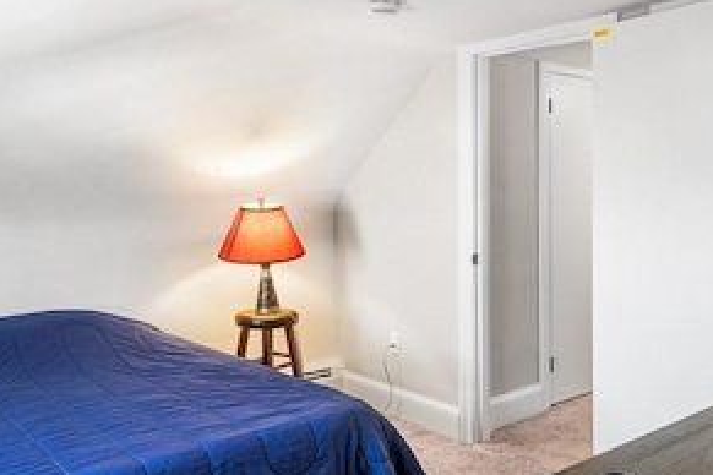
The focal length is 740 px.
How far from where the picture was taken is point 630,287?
2.98 meters

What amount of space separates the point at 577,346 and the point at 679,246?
175cm

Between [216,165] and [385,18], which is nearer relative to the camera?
[385,18]

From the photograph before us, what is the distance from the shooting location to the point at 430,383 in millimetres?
4075

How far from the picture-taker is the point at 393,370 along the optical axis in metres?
4.32

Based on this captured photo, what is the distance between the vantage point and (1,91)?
3.10m

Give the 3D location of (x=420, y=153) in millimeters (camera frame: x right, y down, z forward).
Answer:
(363, -467, 4027)

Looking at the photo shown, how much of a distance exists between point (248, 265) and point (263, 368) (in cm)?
127

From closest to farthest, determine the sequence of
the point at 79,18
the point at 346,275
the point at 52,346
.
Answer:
the point at 79,18, the point at 52,346, the point at 346,275

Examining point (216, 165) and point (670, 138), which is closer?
point (670, 138)

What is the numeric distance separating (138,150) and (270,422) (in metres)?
1.84

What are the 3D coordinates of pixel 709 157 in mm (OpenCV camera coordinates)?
(1342, -302, 2638)

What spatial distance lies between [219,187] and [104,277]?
73 centimetres

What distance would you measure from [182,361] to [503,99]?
2075 mm

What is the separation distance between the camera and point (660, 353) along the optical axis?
288 cm

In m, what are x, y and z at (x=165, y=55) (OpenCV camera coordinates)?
(-0.76, -0.76, 3.15)

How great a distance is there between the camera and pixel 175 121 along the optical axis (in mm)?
3642

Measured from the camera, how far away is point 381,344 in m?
4.40

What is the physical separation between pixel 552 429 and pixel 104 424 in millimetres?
2392

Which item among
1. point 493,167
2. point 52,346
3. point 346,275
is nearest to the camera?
point 52,346

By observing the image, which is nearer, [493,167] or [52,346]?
[52,346]

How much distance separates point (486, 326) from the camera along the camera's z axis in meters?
3.79

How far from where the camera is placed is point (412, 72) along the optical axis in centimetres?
390
